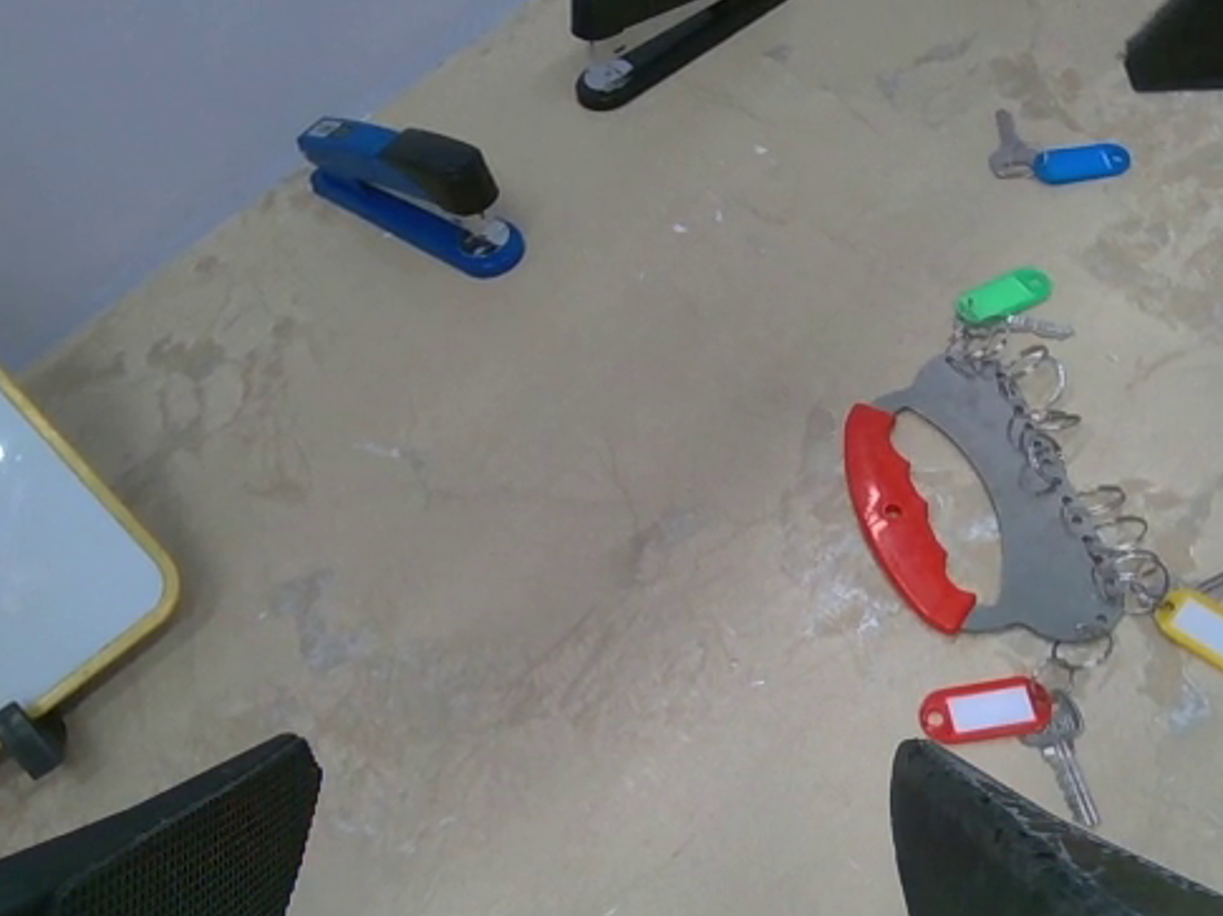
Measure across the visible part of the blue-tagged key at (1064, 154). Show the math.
Actual size ≈ 6.5 cm
Endpoints: (1002, 144), (1131, 165)
Size in the image = √((1131 − 1002)² + (165 − 144)²) = 131 px
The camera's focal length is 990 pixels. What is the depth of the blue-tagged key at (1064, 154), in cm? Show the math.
Depth = focal length × actual size ÷ size in the image = 990 × 6.5 ÷ 131 = 49.1 cm
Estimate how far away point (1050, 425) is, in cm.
43.0
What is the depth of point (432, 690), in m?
0.412
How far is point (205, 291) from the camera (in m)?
0.549
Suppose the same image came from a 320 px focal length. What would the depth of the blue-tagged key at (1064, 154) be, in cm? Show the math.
Depth = focal length × actual size ÷ size in the image = 320 × 6.5 ÷ 131 = 15.9 cm
